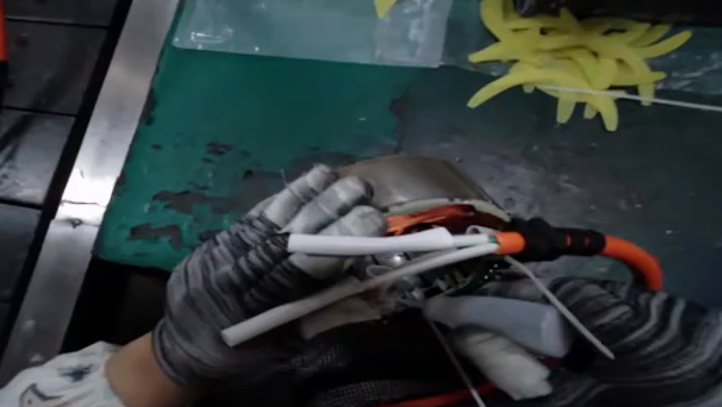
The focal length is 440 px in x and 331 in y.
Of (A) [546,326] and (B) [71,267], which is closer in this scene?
(A) [546,326]

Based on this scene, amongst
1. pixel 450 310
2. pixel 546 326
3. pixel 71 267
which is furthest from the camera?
pixel 71 267

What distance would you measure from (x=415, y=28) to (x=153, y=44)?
201 millimetres

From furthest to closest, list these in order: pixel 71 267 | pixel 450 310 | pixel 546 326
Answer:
pixel 71 267
pixel 450 310
pixel 546 326

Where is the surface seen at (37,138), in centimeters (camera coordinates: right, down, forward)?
(-26.3, -7.0, 33.6)

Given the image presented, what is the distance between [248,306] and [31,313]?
255 millimetres

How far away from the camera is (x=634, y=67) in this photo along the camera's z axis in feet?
1.11

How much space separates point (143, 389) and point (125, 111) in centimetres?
27.1

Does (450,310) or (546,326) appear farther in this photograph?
(450,310)

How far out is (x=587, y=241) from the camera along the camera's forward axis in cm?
17.9

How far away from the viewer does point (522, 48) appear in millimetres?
345

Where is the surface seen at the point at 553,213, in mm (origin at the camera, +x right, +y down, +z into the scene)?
(126, 11, 315)

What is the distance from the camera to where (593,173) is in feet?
1.05

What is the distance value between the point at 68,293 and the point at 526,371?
12.40 inches

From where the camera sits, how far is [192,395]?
0.679 feet

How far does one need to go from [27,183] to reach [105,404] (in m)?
0.24

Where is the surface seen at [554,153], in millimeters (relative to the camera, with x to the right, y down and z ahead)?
(128, -42, 326)

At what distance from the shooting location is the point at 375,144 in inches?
13.01

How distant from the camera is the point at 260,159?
326 millimetres

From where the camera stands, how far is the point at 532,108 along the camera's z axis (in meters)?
0.34

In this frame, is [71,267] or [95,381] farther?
[71,267]

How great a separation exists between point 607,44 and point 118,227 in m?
0.38

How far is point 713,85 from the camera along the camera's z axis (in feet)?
1.10
